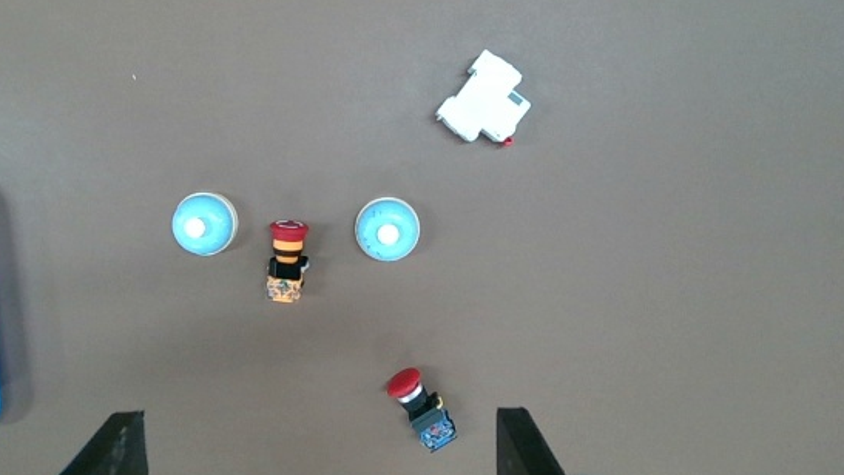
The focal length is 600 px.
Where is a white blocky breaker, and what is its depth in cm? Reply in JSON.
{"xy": [485, 97], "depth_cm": 55.4}
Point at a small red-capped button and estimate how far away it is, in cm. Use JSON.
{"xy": [286, 256], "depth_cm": 58.6}
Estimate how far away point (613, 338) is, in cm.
60.4
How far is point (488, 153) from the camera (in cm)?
59.2
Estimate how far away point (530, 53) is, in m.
0.581
